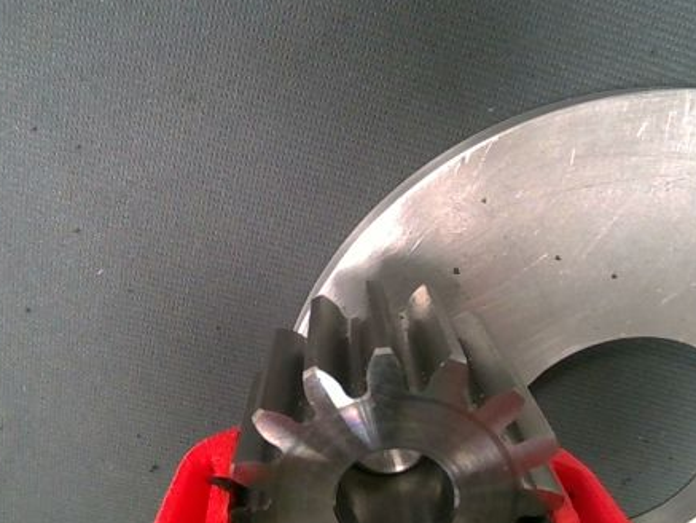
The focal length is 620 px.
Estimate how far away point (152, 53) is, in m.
0.109
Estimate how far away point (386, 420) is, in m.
0.074
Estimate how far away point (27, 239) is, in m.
0.120
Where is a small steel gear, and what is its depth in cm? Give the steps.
Pixel: (422, 408)
Endpoints: (247, 490), (541, 416)
Apparent size = sqrt((541 - 247)^2 + (490 - 416)^2) = 303 px
True size: about 3.8 cm
Depth = focal length * true size / apparent size = 620 * 3.8 / 303 = 7.8 cm
